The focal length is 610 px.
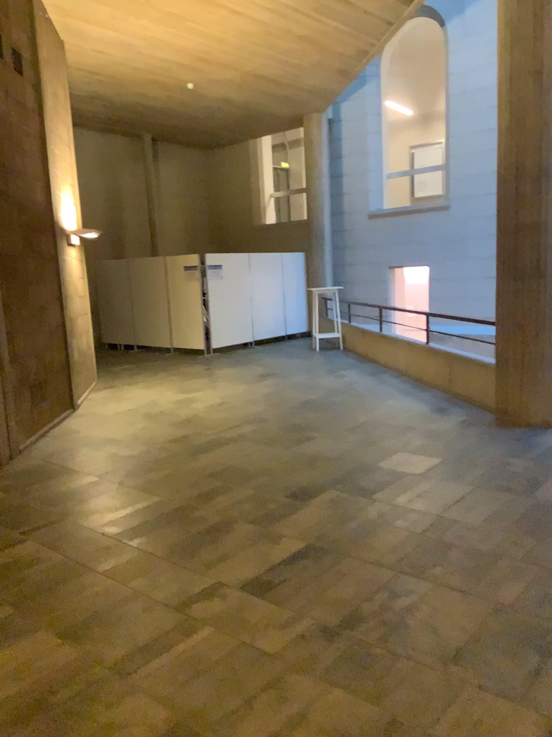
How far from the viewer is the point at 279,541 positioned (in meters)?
3.44

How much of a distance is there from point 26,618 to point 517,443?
3826 mm

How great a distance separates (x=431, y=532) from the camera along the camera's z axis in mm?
3441

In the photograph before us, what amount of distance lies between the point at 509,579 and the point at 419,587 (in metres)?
0.43

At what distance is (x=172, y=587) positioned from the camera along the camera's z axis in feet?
9.73

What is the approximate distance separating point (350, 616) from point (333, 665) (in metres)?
0.34

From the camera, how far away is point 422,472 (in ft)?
14.5

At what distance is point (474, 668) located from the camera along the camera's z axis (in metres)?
2.29

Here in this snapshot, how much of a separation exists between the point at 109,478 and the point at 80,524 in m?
0.82

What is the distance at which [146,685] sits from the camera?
7.44 ft

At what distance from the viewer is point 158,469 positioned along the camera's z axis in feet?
15.6

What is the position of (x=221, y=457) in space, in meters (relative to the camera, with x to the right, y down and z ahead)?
(-0.44, 0.79, 4.94)

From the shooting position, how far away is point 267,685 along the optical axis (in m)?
2.24

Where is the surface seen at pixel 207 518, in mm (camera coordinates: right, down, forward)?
(-425, 988, 3799)

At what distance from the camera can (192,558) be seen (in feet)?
10.7

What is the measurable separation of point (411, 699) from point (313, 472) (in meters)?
2.44

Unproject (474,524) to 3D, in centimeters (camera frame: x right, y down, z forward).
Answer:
(116, 95, 351)
